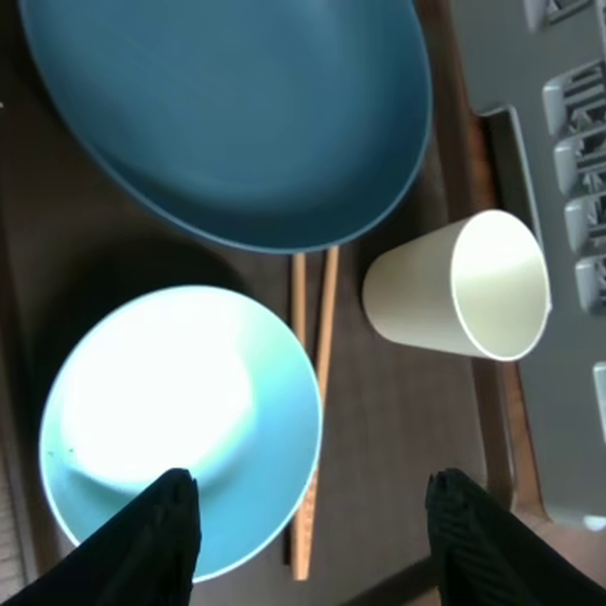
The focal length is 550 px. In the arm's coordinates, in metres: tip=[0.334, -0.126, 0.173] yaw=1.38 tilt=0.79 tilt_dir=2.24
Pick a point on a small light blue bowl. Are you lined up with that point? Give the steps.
Small light blue bowl: at (184, 393)
Spot straight below the gripper: (89, 416)
Offset right in the picture ≈ 0.043 m
Offset up in the picture ≈ 0.010 m
Picture right, in the arm's axes = (cos(yaw), sin(yaw)) = (cos(1.38), sin(1.38)) = (0.190, 0.982)
Picture up, in the arm's axes = (-sin(yaw), cos(yaw)) = (-0.982, 0.190)
Move = offset right * picture right + offset up * picture up = 0.043 * (0.190, 0.982) + 0.010 * (-0.982, 0.190) = (-0.002, 0.044) m
Target = tip + move = (0.334, -0.126) + (-0.002, 0.044) = (0.332, -0.082) m
Length of the move = sqrt((-0.002)^2 + 0.044^2) = 0.044 m
Lined up (within 0.02 m)? 0.044 >= 0.02, so no
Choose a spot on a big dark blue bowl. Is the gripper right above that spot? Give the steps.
Big dark blue bowl: at (244, 103)
Spot straight below the gripper: (89, 416)
Offset right in the picture ≈ 0.070 m
Offset up in the picture ≈ 0.162 m
Picture right, in the arm's axes = (cos(yaw), sin(yaw)) = (cos(1.38), sin(1.38)) = (0.190, 0.982)
Picture up, in the arm's axes = (-sin(yaw), cos(yaw)) = (-0.982, 0.190)
Move = offset right * picture right + offset up * picture up = 0.070 * (0.190, 0.982) + 0.162 * (-0.982, 0.190) = (-0.146, 0.100) m
Target = tip + move = (0.334, -0.126) + (-0.146, 0.100) = (0.188, -0.026) m
Length of the move = sqrt((-0.146)^2 + 0.100^2) = 0.177 m
Lined up (within 0.02 m)? 0.177 >= 0.02, so no
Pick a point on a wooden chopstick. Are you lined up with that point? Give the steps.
Wooden chopstick: at (327, 313)
Spot straight below the gripper: (89, 416)
Offset right in the picture ≈ 0.126 m
Offset up in the picture ≈ 0.053 m
Picture right, in the arm's axes = (cos(yaw), sin(yaw)) = (cos(1.38), sin(1.38)) = (0.190, 0.982)
Picture up, in the arm's axes = (-sin(yaw), cos(yaw)) = (-0.982, 0.190)
Move = offset right * picture right + offset up * picture up = 0.126 * (0.190, 0.982) + 0.053 * (-0.982, 0.190) = (-0.028, 0.134) m
Target = tip + move = (0.334, -0.126) + (-0.028, 0.134) = (0.306, 0.008) m
Length of the move = sqrt((-0.028)^2 + 0.134^2) = 0.137 m
Lined up (within 0.02 m)? 0.137 >= 0.02, so no
